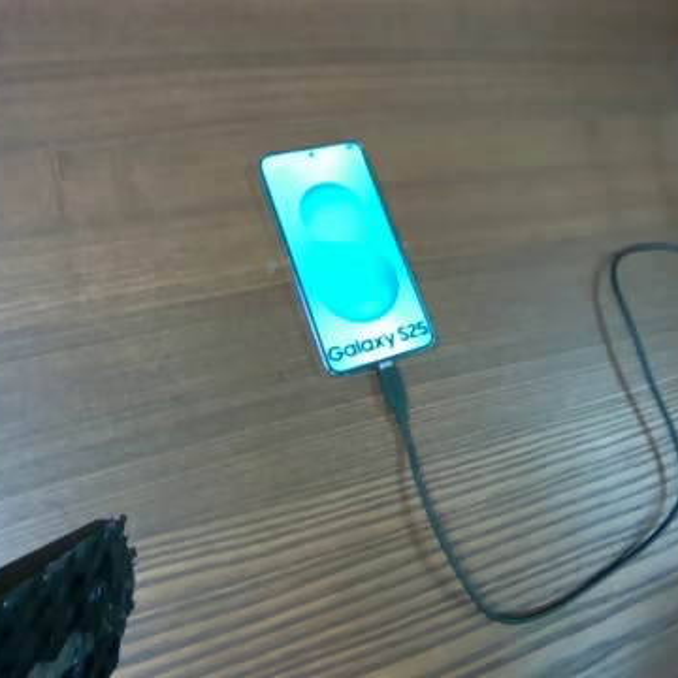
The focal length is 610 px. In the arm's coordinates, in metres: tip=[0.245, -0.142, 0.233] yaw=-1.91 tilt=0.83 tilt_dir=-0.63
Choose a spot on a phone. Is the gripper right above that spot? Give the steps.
Phone: at (364, 307)
Going straight down, the gripper lands at: (277, 550)
Offset right in the picture: about 0.038 m
Offset up in the picture: about 0.138 m
Picture right, in the arm's axes = (cos(yaw), sin(yaw)) = (cos(-1.91), sin(-1.91)) = (-0.333, -0.943)
Picture up, in the arm's axes = (-sin(yaw), cos(yaw)) = (0.943, -0.333)
Move = offset right * picture right + offset up * picture up = 0.038 * (-0.333, -0.943) + 0.138 * (0.943, -0.333) = (0.117, -0.082) m
Target = tip + move = (0.245, -0.142) + (0.117, -0.082) = (0.362, -0.224) m
Distance to move = sqrt(0.117^2 + (-0.082)^2) = 0.143 m
Lined up (within 0.02 m)? 0.143 >= 0.02, so no
